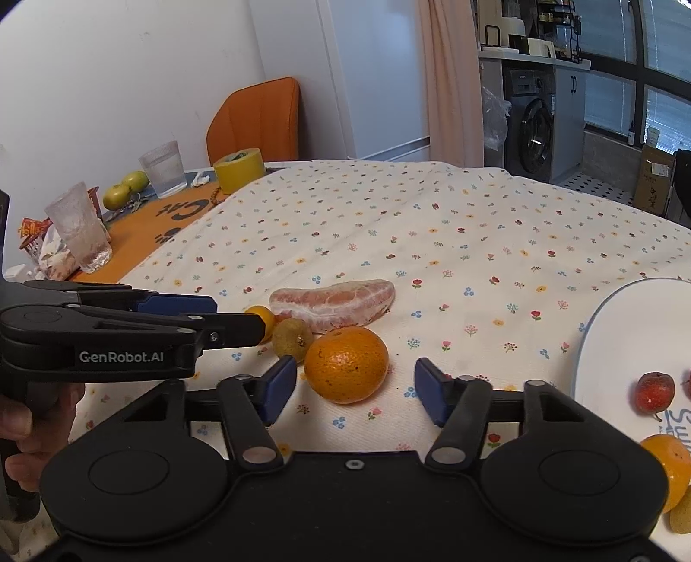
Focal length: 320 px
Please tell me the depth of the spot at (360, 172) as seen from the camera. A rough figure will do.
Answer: 43 cm
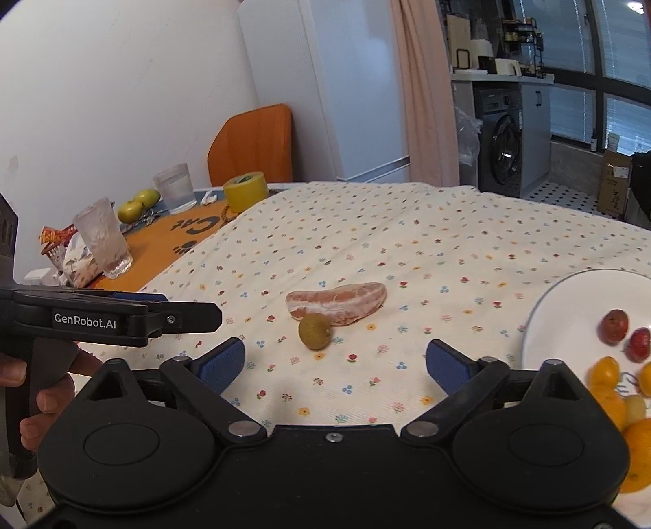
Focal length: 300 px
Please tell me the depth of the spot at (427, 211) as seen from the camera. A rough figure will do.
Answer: 37 cm
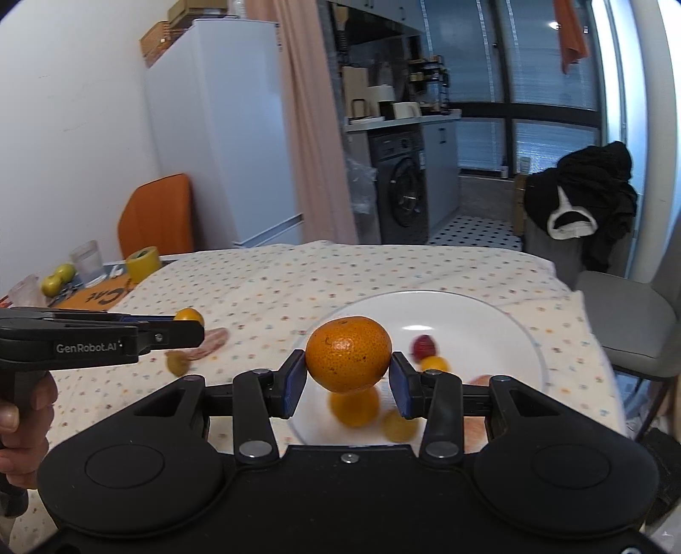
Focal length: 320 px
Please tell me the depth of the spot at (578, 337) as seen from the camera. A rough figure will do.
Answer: 26 cm
